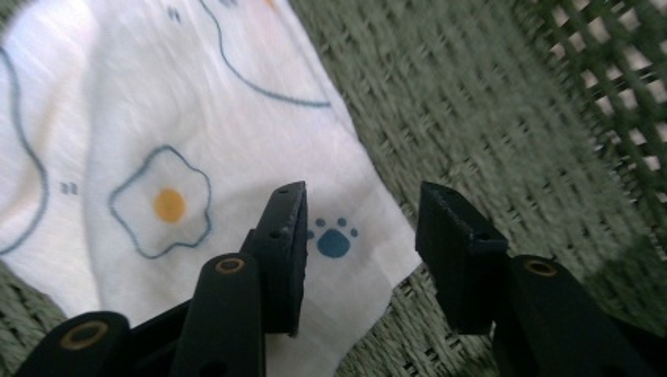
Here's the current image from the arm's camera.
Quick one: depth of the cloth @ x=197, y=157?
124 millimeters.
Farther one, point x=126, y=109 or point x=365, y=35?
Point x=365, y=35.
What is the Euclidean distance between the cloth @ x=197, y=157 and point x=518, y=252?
135 millimeters.
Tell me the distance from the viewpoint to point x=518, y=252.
144 millimeters.
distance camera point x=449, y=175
142 millimeters.
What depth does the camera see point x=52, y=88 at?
108 millimeters.
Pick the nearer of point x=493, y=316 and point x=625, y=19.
Point x=493, y=316.
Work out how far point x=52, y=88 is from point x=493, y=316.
143 millimeters.
